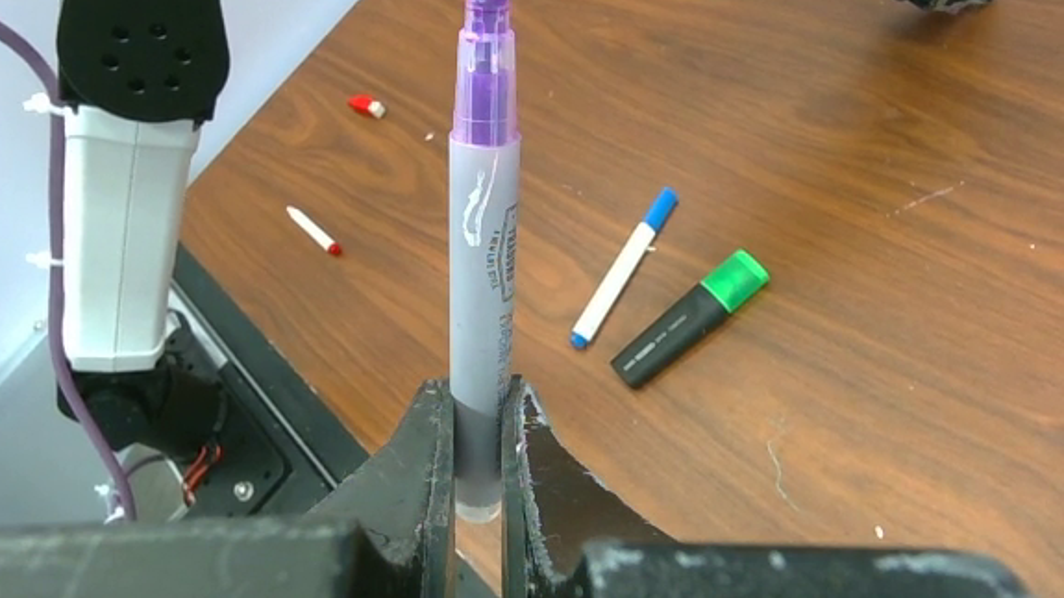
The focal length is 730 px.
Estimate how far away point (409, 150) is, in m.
0.62
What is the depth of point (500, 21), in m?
0.10
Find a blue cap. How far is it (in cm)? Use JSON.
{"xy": [659, 213], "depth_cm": 48.2}
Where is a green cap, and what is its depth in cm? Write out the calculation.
Position in the image: (737, 278)
Opposite edges: (716, 297), (756, 261)
Span in pixels = √((756 - 716)² + (297 - 261)²) = 54 px
True span ≈ 3.2 cm
Distance = focal length × true span / span in pixels = 730 × 3.2 / 54 = 43.3 cm
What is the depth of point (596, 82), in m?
0.57
